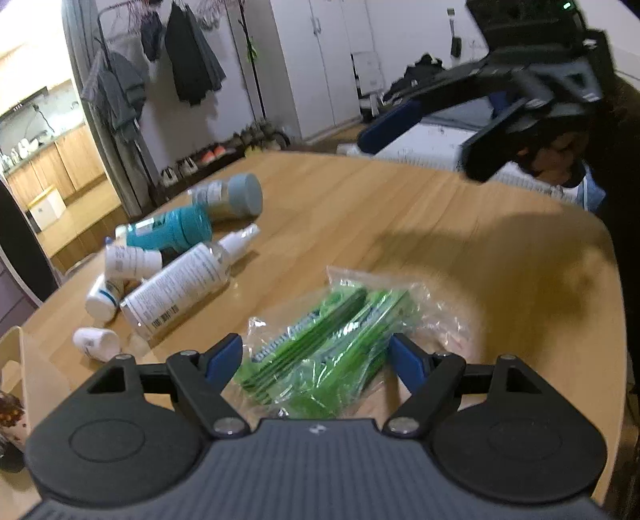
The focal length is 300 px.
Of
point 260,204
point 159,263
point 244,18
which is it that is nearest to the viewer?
point 159,263

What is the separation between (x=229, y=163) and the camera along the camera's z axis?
1.961 metres

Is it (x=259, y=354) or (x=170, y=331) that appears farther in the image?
(x=170, y=331)

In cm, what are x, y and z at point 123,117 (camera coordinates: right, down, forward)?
(-105.8, -82.3, 121.9)

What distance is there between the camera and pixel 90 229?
156.7 centimetres

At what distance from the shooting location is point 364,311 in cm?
16.7

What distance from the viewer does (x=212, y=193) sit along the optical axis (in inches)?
11.93

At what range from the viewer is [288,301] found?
0.212 metres

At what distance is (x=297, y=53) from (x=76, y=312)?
2155mm

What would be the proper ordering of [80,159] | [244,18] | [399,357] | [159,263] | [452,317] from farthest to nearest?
[80,159] → [244,18] → [159,263] → [452,317] → [399,357]

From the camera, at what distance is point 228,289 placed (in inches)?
9.27

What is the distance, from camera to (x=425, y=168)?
0.346 m

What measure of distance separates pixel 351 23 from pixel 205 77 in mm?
1477

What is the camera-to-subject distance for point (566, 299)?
0.157m

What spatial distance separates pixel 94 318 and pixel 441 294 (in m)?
0.300

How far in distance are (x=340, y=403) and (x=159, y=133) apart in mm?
2125

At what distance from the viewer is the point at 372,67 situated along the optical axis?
2270 mm

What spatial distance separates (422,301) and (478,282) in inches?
1.80

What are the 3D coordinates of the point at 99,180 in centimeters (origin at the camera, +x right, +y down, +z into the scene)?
(-237.2, -95.4, 250.3)

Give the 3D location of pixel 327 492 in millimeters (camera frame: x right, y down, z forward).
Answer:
(2, 38, 40)

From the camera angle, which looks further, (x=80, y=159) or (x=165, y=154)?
(x=80, y=159)

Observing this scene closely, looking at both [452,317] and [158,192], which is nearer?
[452,317]

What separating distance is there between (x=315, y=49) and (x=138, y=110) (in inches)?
53.03
